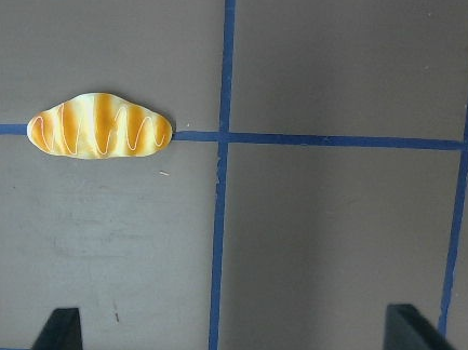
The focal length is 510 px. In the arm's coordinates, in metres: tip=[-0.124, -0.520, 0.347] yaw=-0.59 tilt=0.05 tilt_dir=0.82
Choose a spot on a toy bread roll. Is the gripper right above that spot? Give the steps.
Toy bread roll: pixel (99, 128)
Spot straight below the gripper: (213, 177)
Gap right in the image ≈ -0.110 m
Gap up in the image ≈ 0.053 m
Image right, in the arm's axes = (cos(yaw), sin(yaw)) = (cos(-0.59), sin(-0.59)) = (0.831, -0.556)
Image up, in the arm's axes = (-sin(yaw), cos(yaw)) = (0.556, 0.831)
Move = gap right · image right + gap up · image up = -0.110 · (0.831, -0.556) + 0.053 · (0.556, 0.831) = (-0.062, 0.105) m
Target = tip + move = (-0.124, -0.520) + (-0.062, 0.105) = (-0.186, -0.415) m
Length of the move = √((-0.062)² + 0.105²) = 0.122 m
Lined up (within 0.02 m)? 0.122 ≥ 0.02, so no
